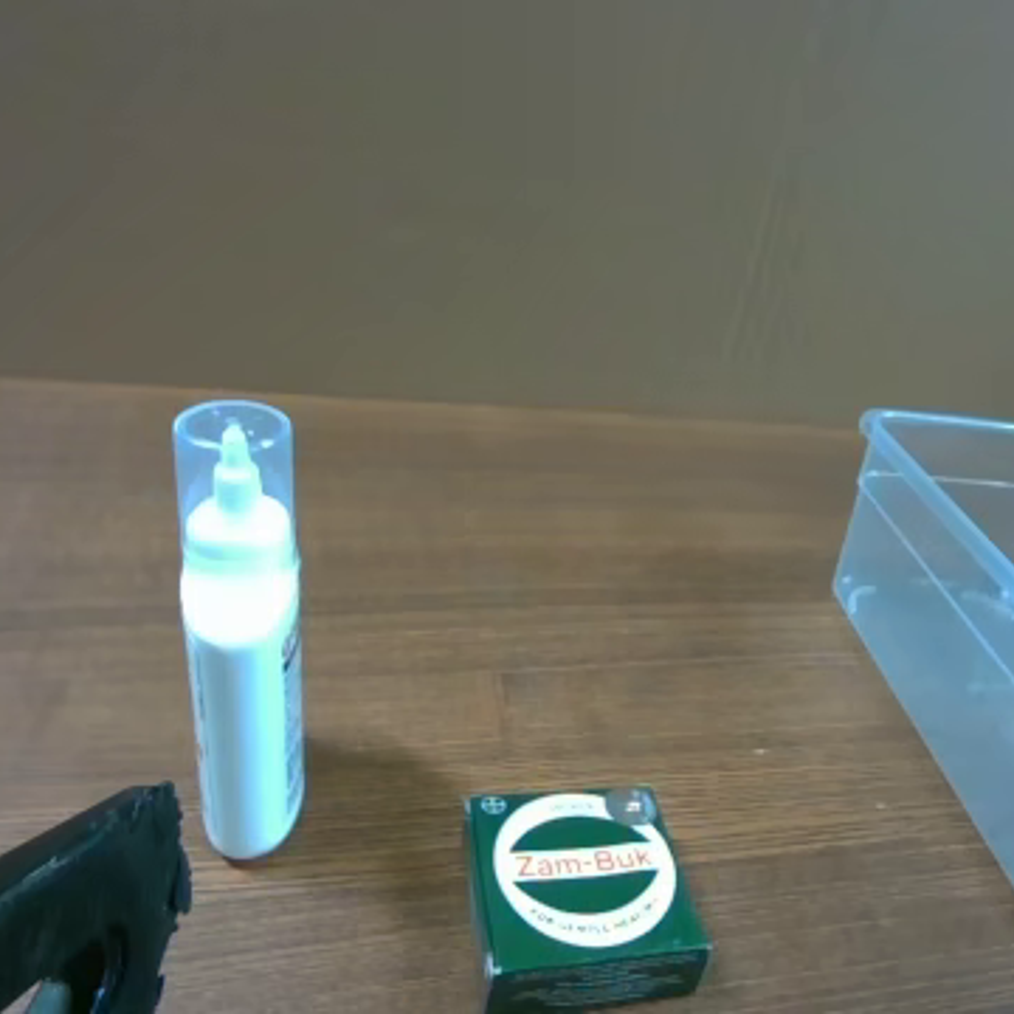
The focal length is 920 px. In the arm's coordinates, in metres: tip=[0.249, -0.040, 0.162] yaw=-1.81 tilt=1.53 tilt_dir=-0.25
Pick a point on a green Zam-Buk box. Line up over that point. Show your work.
Green Zam-Buk box: at (587, 899)
Going straight down, the gripper lands: below the image
Gap right in the image: about 0.014 m
Gap up in the image: about 0.114 m
Image right, in the arm's axes = (cos(yaw), sin(yaw)) = (cos(-1.81), sin(-1.81)) = (-0.237, -0.972)
Image up, in the arm's axes = (-sin(yaw), cos(yaw)) = (0.972, -0.237)
Move = gap right * image right + gap up * image up = 0.014 * (-0.237, -0.972) + 0.114 * (0.972, -0.237) = (0.107, -0.041) m
Goal = tip + move = (0.249, -0.040) + (0.107, -0.041) = (0.356, -0.081) m
Length of the move = sqrt(0.107^2 + (-0.041)^2) = 0.115 m
Already lined up (within 0.02 m)? 0.115 >= 0.02, so no
